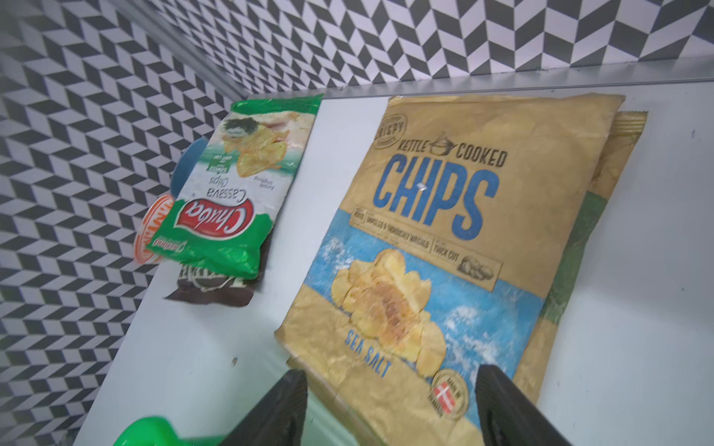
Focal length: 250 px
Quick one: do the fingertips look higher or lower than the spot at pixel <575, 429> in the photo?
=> The fingertips are higher in the photo.
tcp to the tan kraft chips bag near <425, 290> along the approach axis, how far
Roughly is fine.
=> 10 centimeters from the fingertips.
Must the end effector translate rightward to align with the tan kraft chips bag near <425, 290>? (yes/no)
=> yes
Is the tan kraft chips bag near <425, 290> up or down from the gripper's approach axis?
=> It's down in the gripper's frame.
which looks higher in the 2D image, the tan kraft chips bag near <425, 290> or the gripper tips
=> In the 2D image, the tan kraft chips bag near <425, 290> appears higher than the gripper tips.
